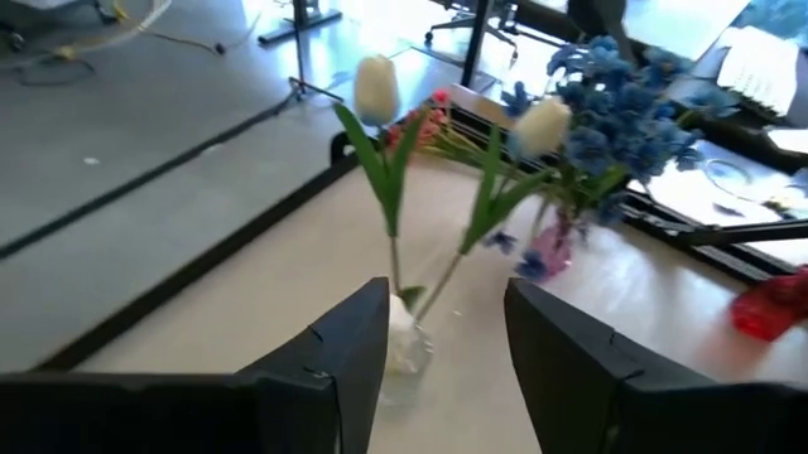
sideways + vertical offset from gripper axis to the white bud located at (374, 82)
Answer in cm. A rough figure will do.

left: 3 cm, then up: 6 cm

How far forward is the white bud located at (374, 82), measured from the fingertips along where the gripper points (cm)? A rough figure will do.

19 cm

